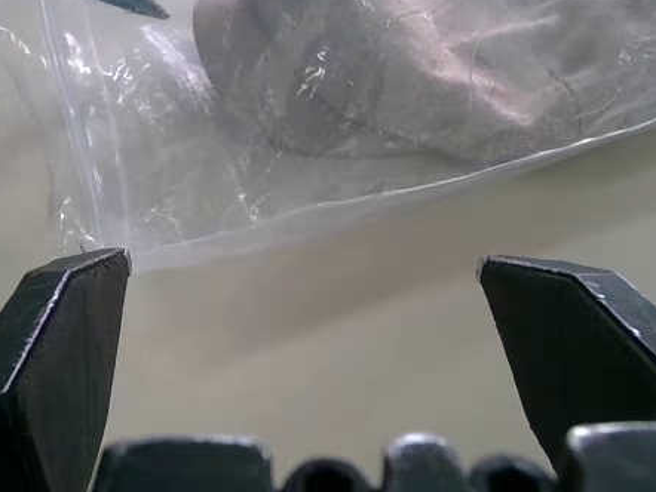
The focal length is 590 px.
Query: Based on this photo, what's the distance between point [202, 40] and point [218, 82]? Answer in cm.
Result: 1.7
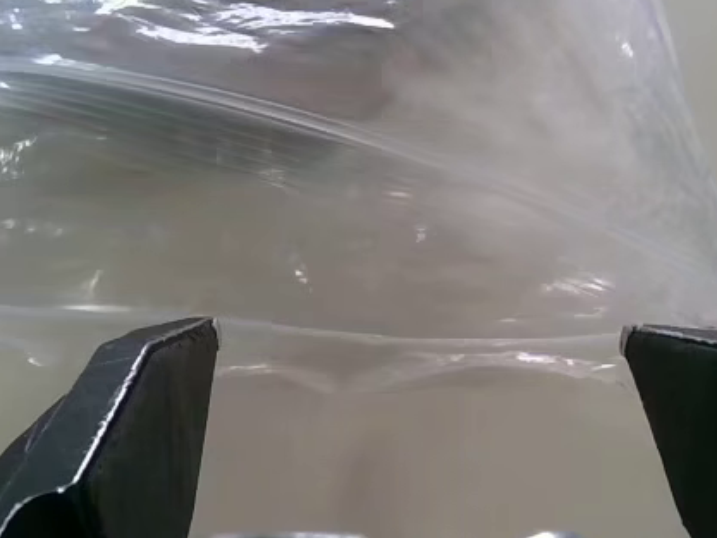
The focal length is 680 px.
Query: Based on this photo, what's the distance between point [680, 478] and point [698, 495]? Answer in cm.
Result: 0.5
